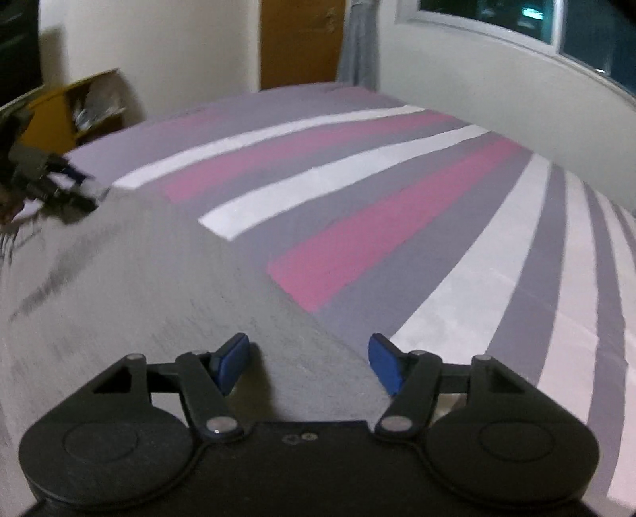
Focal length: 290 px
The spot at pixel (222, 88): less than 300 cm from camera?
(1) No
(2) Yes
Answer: (2)
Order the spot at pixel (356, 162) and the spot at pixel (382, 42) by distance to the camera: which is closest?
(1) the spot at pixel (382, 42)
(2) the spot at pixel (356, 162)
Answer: (2)
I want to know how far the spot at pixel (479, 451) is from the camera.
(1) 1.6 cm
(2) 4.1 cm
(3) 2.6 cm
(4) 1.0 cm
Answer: (2)
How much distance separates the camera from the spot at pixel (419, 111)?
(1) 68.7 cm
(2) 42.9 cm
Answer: (1)
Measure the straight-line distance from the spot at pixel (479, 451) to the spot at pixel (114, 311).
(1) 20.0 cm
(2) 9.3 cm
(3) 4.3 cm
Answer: (1)
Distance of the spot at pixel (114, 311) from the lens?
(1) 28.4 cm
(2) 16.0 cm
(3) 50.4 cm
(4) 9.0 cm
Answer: (2)
